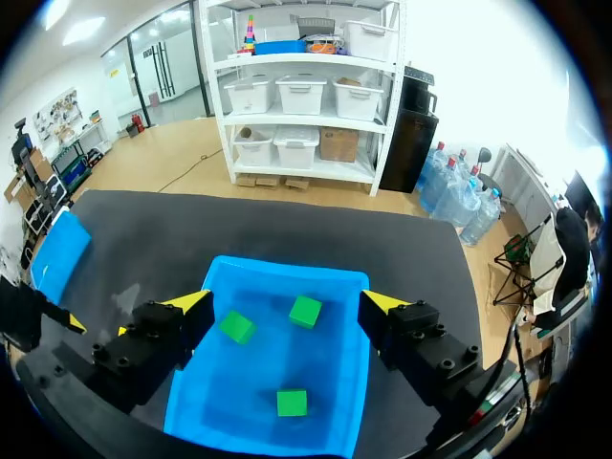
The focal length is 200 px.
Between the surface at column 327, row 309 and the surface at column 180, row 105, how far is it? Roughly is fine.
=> ~3.8 metres
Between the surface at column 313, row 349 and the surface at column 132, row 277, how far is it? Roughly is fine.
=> ~0.3 metres
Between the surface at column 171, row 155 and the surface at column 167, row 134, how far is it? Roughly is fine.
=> ~0.9 metres
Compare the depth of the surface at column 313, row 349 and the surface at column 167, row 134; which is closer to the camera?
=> the surface at column 313, row 349
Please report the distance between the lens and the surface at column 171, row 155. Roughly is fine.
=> ~2.0 metres
